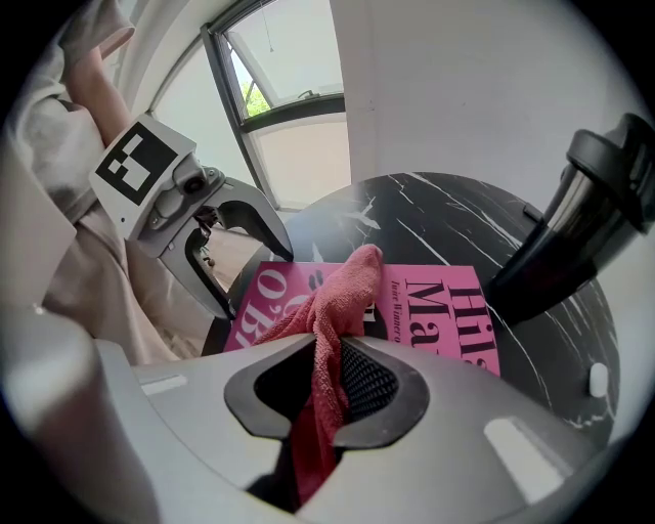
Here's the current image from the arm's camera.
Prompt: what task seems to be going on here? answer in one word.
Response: wiping

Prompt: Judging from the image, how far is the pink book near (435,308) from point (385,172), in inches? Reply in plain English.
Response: Close to 24.8in.

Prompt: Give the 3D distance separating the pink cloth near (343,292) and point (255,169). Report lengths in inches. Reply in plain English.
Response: About 58.2in apart.

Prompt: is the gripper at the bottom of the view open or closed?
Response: it's closed around something it's holding.

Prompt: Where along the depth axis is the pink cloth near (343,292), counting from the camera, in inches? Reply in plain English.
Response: It's roughly 4.5in from the lens.

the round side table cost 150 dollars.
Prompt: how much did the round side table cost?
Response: 150 dollars

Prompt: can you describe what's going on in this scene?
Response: a gripper is holding a pink cloth over a pink book on a round black table with white marble-like veins. a black bottle and a small white object are also on the table, and a second gripper with a black-and-white marker is on the left. a person in light clothes is at the left, with a window behind.

